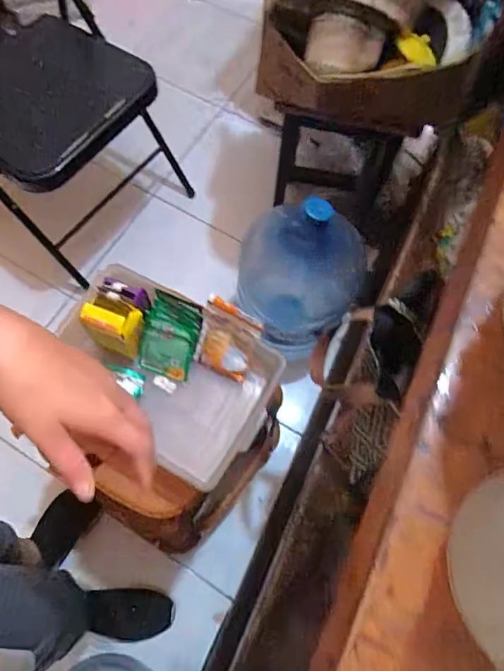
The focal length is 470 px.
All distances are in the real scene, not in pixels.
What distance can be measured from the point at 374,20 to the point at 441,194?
0.280m

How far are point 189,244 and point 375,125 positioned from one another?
2.300 feet

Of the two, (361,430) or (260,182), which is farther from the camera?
(260,182)

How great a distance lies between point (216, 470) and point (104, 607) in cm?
65.6

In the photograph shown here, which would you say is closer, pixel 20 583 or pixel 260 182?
pixel 20 583

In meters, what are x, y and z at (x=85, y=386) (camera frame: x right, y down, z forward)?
(-0.109, 0.033, 0.299)

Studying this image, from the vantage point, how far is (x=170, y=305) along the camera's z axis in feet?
1.983

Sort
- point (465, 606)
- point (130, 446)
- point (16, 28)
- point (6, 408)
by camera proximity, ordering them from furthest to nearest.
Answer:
point (16, 28) → point (130, 446) → point (6, 408) → point (465, 606)

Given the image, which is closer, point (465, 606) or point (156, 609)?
point (465, 606)

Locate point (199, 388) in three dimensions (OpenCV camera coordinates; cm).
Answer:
(-7.8, 7.6, 66.9)

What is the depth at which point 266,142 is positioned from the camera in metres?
1.566

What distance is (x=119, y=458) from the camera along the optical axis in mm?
623

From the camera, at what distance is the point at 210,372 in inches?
26.15

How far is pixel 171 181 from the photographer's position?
1433 mm

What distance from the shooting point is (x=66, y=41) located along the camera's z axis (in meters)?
1.180

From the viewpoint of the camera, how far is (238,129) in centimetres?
156.3

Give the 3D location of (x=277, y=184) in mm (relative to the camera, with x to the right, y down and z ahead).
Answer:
(82, -521, 1637)

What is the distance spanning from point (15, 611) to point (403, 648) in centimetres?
56.1

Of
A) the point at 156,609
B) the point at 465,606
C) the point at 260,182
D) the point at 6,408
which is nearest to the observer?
the point at 465,606

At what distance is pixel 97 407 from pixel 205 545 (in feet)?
2.982

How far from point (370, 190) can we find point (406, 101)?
0.620m

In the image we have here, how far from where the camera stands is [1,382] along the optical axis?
27.6 cm

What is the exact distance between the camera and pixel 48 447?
29.3 cm
